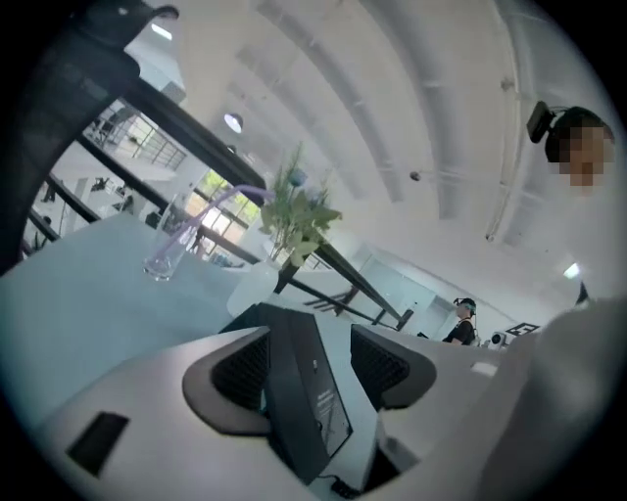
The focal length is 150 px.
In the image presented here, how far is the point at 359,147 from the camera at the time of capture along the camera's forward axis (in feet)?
9.892

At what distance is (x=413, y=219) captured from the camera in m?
3.358

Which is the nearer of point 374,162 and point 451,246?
point 451,246

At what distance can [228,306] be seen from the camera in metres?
0.239

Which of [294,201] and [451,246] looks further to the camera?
[451,246]

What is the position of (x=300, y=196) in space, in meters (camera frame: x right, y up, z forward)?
(-0.025, 0.102, 0.264)

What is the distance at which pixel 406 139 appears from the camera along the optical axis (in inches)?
81.65

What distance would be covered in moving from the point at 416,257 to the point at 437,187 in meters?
1.609

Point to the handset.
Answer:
(299, 391)

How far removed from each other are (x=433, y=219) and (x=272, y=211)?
413.1cm

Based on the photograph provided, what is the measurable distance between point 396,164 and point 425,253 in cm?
212.7

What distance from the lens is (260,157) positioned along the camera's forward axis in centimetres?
531.9

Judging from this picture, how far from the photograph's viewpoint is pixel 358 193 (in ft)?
14.904

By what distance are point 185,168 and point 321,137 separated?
5.245 meters

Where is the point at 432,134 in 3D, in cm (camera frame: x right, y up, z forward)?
(186.5, 183.4, 156.8)

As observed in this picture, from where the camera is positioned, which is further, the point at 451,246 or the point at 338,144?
the point at 338,144

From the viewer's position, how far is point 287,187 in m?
0.256

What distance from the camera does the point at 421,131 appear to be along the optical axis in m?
1.697
